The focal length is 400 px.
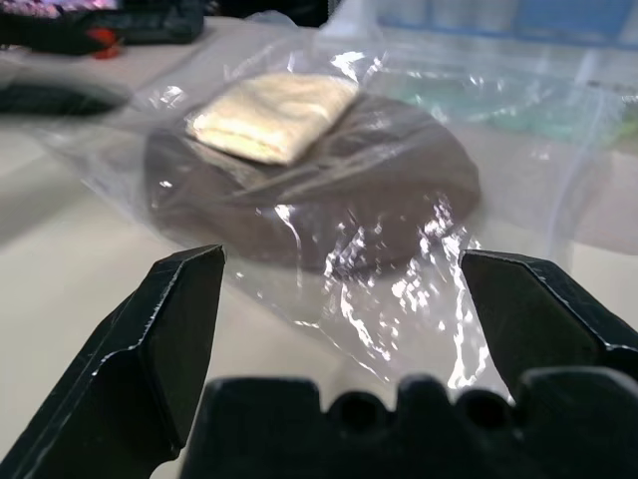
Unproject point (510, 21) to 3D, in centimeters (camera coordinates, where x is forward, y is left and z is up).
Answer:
(30.3, -15.3, 16.9)

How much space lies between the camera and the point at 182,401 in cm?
6.6

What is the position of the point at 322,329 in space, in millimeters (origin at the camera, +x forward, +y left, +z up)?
(183, -4, -42)

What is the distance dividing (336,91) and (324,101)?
0.75 inches

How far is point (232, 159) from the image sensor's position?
25.6cm

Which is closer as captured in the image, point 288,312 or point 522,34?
point 288,312

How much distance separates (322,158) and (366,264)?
0.084 m

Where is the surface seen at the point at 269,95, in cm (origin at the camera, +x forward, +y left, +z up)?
(28.2, 3.2, 10.3)

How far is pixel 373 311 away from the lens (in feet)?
0.607

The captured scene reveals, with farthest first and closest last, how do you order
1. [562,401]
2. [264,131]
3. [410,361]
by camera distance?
1. [264,131]
2. [410,361]
3. [562,401]

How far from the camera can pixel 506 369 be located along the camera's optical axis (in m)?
0.079

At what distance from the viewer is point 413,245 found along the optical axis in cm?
19.7

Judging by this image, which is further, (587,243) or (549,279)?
(587,243)

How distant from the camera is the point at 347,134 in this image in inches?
10.68

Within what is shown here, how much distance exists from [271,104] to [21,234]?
184 mm

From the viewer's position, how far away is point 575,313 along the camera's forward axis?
2.41 inches

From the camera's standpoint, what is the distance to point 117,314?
6.1 centimetres

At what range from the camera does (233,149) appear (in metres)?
0.254

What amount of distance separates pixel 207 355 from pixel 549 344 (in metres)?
0.064

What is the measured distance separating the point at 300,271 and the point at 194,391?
0.129 meters

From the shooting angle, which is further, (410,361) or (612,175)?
(612,175)

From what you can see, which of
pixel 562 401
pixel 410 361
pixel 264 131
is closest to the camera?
pixel 562 401

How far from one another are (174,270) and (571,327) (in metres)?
0.067
